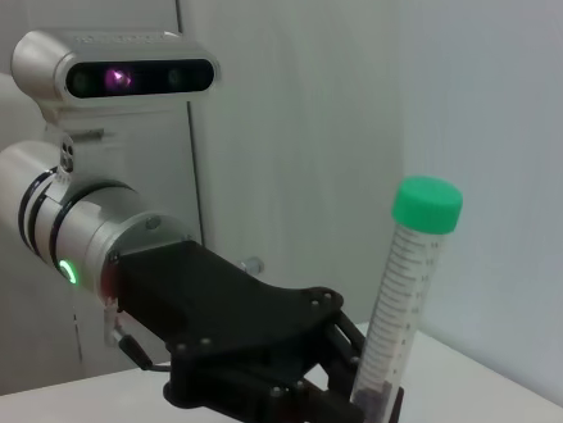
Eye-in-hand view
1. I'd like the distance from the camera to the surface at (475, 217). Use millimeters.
Around 788 millimeters
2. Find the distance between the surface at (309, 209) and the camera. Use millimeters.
Around 1649 millimeters
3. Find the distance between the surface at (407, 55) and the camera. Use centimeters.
Around 86.8 centimeters
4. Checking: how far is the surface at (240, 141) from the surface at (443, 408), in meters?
Around 1.373 meters
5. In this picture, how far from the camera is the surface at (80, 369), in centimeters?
Around 245.0 centimeters
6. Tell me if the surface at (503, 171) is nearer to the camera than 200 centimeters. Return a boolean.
True
